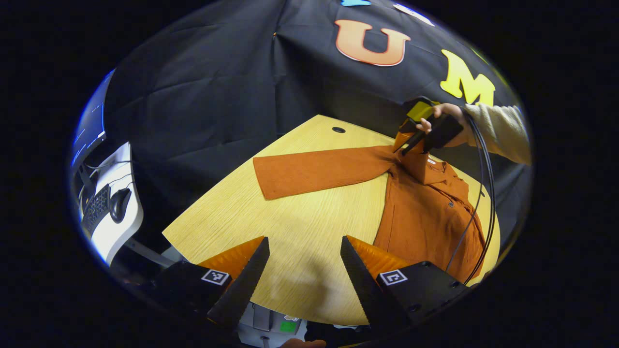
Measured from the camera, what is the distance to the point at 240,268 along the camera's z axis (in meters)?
0.08

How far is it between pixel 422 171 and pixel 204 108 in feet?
2.62

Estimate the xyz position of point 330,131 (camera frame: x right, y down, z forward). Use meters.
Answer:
(0.085, -0.195, 0.540)

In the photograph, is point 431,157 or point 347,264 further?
point 431,157

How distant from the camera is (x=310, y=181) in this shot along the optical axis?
0.30 meters

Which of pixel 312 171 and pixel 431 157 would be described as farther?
pixel 431 157

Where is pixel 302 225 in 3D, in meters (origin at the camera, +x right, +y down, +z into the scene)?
(-0.007, 0.082, 0.226)

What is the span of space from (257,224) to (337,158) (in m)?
0.27

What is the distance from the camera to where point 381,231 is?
229mm

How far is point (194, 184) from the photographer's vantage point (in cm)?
65.3

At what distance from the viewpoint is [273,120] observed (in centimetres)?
68.0

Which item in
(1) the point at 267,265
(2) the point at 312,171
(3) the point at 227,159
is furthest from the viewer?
(3) the point at 227,159

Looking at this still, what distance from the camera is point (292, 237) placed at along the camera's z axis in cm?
20.7

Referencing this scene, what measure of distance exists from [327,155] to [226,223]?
0.29 meters

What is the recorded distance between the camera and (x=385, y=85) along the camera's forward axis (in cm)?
43.8

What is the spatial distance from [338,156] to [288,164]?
0.462 feet

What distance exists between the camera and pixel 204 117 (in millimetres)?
488

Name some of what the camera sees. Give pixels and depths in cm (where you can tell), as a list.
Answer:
- monitor [89, 126]
- mouse [118, 203]
- rust-orange shirt [425, 217]: 25.8 cm
- wooden table [300, 226]: 22.3 cm
